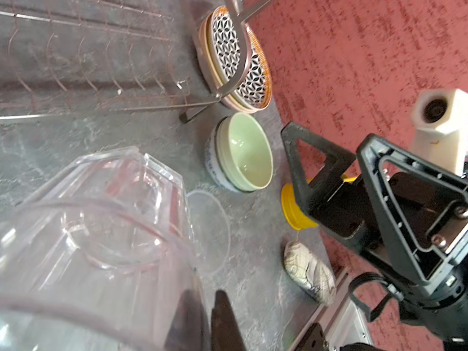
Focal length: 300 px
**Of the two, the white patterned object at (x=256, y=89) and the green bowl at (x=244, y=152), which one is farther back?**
The white patterned object.

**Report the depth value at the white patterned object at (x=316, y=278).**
56.9 centimetres.

